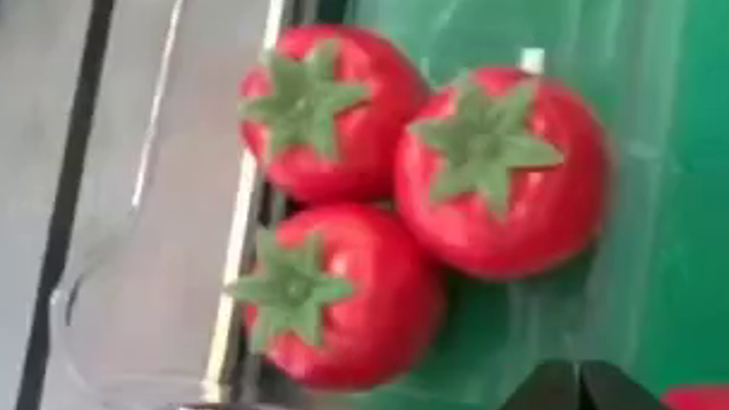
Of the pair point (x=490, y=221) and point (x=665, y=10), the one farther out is point (x=665, y=10).
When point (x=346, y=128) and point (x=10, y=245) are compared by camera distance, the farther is point (x=10, y=245).
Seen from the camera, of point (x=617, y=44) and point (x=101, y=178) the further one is point (x=101, y=178).
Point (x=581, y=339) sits 266 mm from the camera.
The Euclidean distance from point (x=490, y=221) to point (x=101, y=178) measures 1664 mm.
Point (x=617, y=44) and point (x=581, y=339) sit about 111 mm from each other.
